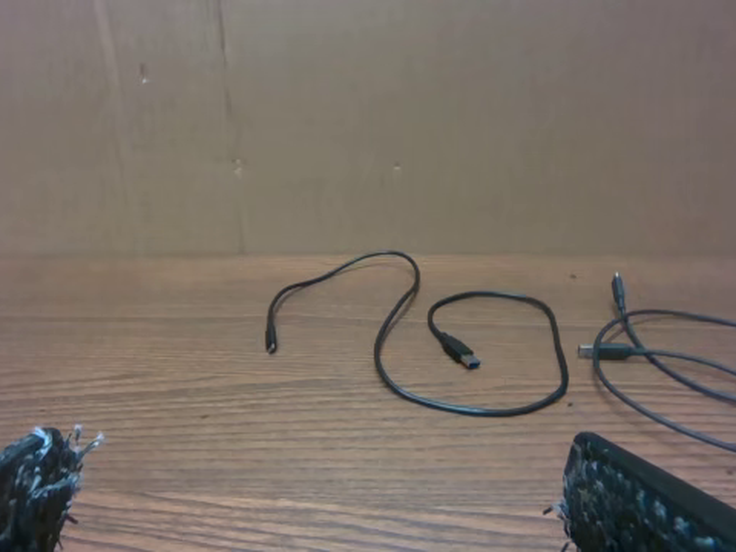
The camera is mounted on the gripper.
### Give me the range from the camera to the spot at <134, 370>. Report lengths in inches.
16.4 inches

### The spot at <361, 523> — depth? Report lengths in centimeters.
28.7 centimeters

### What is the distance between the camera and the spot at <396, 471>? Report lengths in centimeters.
32.2 centimeters

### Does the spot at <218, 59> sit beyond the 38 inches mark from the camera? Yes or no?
no

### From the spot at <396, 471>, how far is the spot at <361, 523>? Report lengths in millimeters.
45 millimeters

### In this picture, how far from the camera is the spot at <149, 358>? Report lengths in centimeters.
43.2 centimeters

